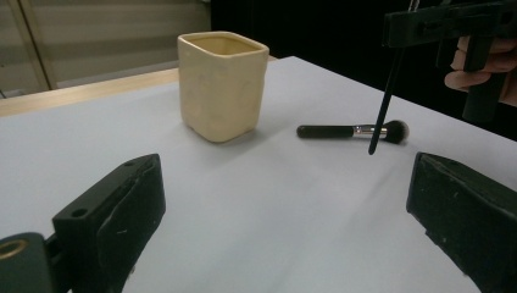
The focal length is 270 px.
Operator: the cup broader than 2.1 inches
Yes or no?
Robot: Yes
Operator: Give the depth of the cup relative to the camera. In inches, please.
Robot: 10.0
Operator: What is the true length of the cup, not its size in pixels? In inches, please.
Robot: 5.4
